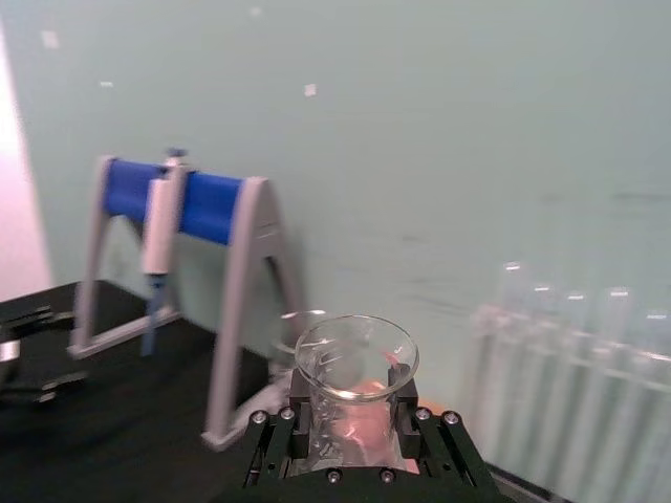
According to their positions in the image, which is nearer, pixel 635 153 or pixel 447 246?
pixel 635 153

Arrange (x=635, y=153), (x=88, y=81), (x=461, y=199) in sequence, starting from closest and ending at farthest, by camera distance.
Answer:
(x=635, y=153) → (x=461, y=199) → (x=88, y=81)

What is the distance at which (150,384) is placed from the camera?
51.8cm

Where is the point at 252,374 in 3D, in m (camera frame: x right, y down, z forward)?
(-0.107, 0.163, 0.547)

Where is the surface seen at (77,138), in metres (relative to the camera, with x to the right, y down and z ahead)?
(-0.478, -0.211, 0.764)

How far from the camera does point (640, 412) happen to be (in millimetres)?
322

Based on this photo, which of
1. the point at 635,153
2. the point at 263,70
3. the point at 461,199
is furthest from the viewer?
the point at 263,70

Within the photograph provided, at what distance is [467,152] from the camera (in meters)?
0.359

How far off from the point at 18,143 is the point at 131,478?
2.786 ft

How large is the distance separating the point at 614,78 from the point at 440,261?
0.197m

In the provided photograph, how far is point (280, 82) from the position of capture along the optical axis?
18.10 inches

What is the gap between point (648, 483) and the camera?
0.332m

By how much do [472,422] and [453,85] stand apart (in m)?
0.321

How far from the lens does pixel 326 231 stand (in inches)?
18.69

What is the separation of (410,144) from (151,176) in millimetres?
303

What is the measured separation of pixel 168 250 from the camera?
44.8 cm

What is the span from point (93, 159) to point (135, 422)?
51.1cm

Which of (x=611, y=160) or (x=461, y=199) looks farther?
(x=461, y=199)

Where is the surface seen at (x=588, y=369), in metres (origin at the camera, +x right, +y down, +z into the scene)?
(0.211, 0.097, 0.337)

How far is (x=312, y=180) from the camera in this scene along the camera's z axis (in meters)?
0.468

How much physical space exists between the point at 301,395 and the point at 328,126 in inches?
13.57

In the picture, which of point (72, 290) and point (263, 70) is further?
point (72, 290)

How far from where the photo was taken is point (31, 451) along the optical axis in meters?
0.409
